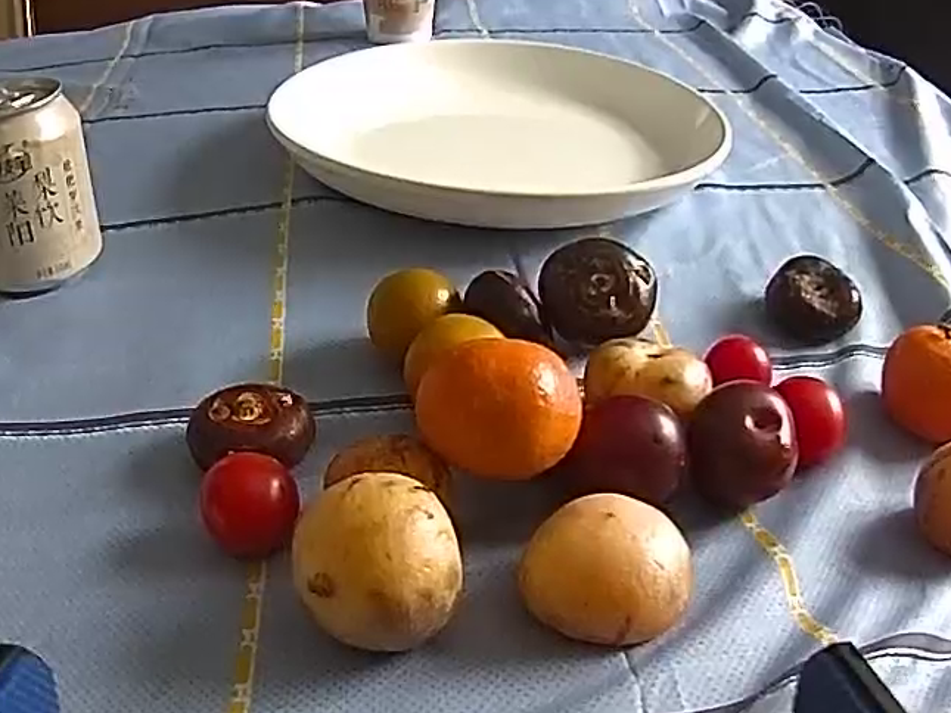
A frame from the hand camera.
Q: Let's figure out how wide the fruit located at (375, 553) is.
A: around 4.2 cm
Q: How much distance separates the camera from the drink can located at (22, 180)?
A: around 36.0 cm
Q: Now determine: the white plate located at (506, 134) or the fruit located at (375, 553), which is farther from the camera?
A: the white plate
